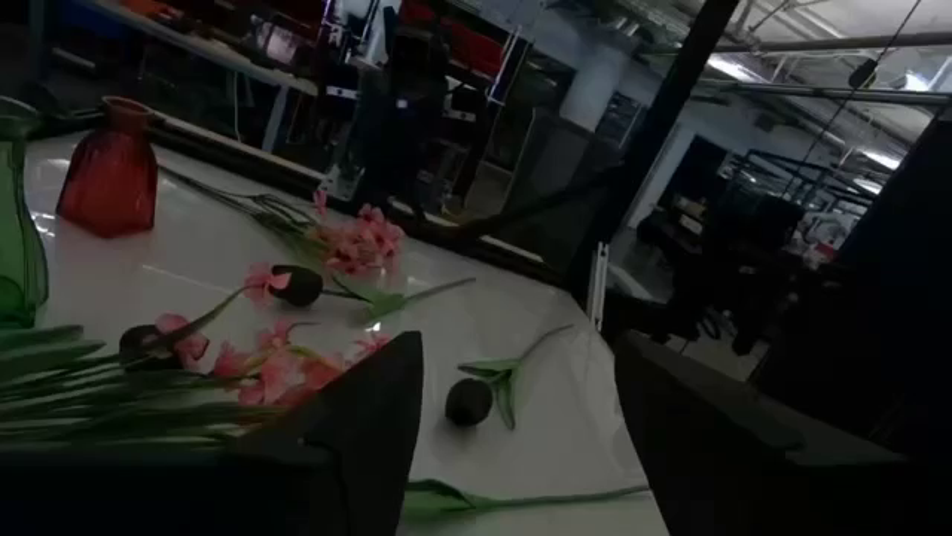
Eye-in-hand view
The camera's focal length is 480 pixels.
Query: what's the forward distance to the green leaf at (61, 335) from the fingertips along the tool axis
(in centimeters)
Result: 16.4 cm ahead.
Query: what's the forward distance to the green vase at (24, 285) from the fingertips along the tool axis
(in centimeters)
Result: 18.1 cm ahead.
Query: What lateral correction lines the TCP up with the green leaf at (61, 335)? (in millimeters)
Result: Approximately 267 mm to the left.
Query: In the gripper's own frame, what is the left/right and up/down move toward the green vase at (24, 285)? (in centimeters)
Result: Move 29.6 cm to the left and 5.4 cm down.
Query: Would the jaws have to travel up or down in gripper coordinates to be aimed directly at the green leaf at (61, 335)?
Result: To aim directly at the green leaf at (61, 335), the end effector must shift, in its own frame, down.
